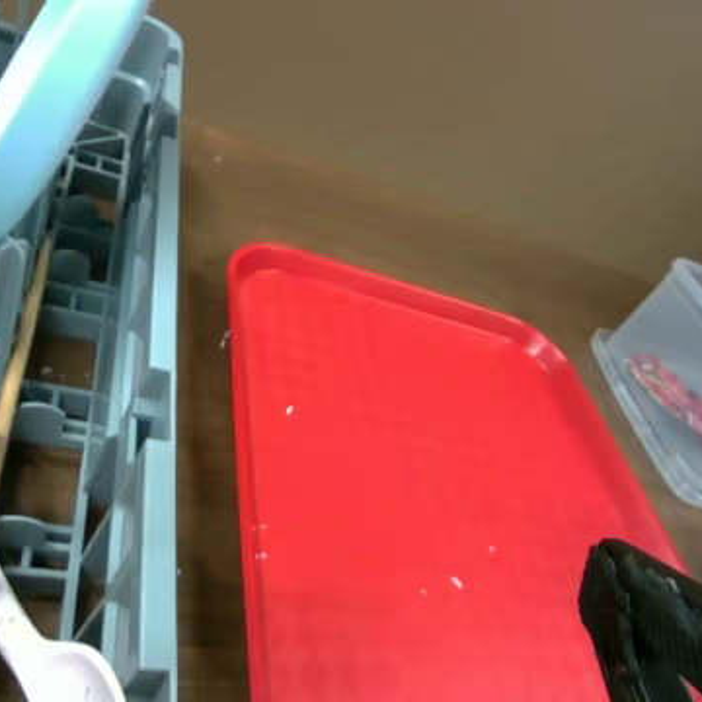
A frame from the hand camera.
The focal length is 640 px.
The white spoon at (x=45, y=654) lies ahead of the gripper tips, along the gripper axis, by 4.4 cm.
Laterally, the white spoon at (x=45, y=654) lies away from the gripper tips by 5.9 cm to the left.
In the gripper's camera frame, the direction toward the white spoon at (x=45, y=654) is down.
